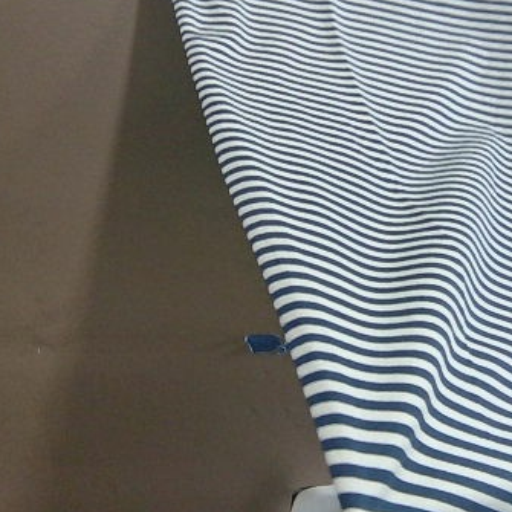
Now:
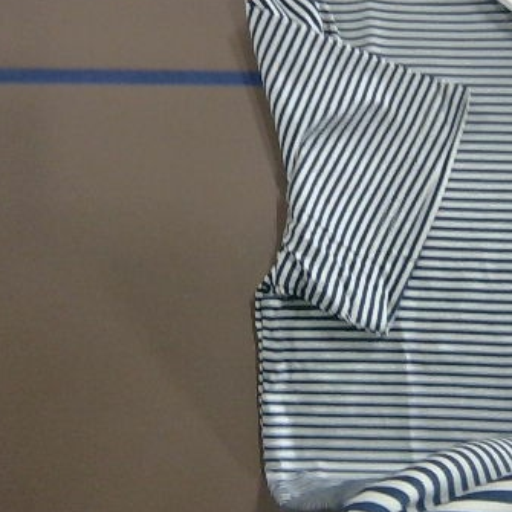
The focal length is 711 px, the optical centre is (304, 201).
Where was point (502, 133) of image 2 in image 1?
out of view
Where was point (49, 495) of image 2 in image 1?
out of view
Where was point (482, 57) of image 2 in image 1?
out of view
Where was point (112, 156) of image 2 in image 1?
out of view
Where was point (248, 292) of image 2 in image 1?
out of view
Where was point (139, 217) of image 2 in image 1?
out of view
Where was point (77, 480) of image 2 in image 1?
out of view
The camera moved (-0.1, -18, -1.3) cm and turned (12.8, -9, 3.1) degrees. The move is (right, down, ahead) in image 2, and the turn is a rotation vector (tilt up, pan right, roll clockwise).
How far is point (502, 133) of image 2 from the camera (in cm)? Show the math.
In image 1: out of view, so can't triangulate
Depth: about 45.4 cm
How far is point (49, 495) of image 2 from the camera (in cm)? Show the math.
In image 1: out of view, so can't triangulate
Depth: about 39.4 cm
